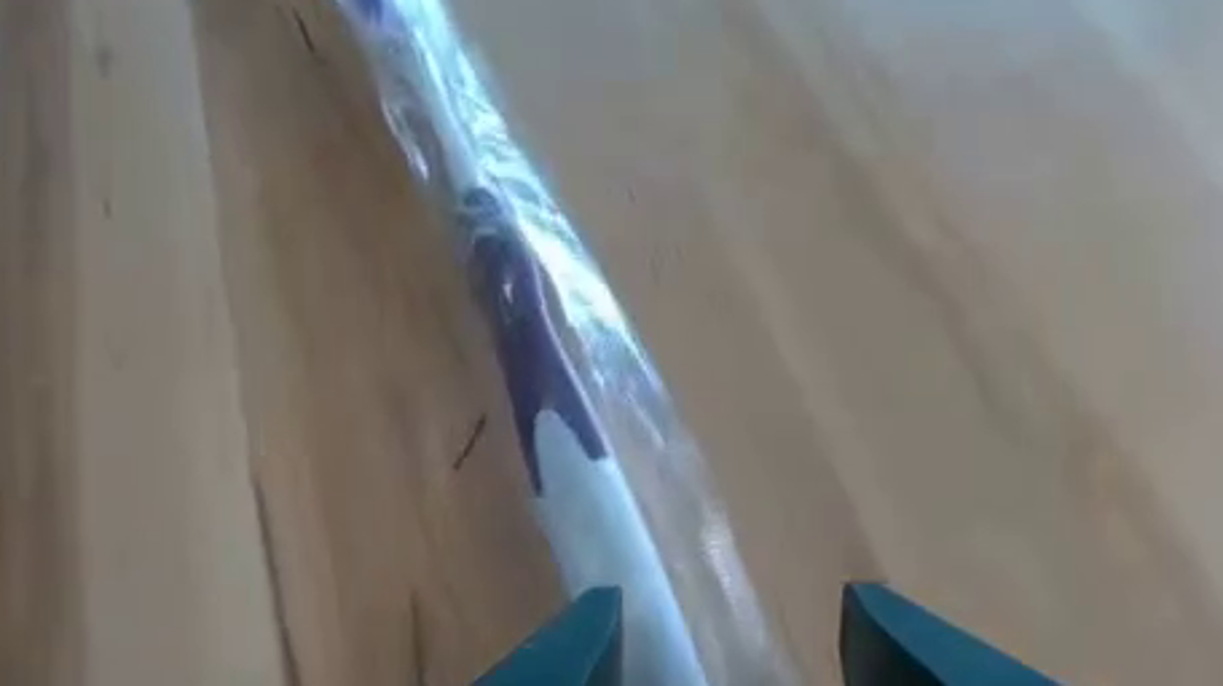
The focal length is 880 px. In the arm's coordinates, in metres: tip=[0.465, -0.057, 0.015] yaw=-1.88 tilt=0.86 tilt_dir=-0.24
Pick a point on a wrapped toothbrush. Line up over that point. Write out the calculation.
Wrapped toothbrush: pixel (567, 443)
Spot straight below the gripper: (749, 654)
Error right in the picture ≈ -0.027 m
Error up in the picture ≈ 0.031 m
Picture right, in the arm's axes = (cos(yaw), sin(yaw)) = (cos(-1.88), sin(-1.88)) = (-0.304, -0.953)
Picture up, in the arm's axes = (-sin(yaw), cos(yaw)) = (0.953, -0.304)
Move = error right × picture right + error up × picture up = -0.027 × (-0.304, -0.953) + 0.031 × (0.953, -0.304) = (0.038, 0.016) m
New position = tip + move = (0.465, -0.057) + (0.038, 0.016) = (0.503, -0.041) m
Distance to move = √(0.038² + 0.016²) = 0.041 m
Already lined up (within 0.02 m)? 0.041 ≥ 0.02, so no
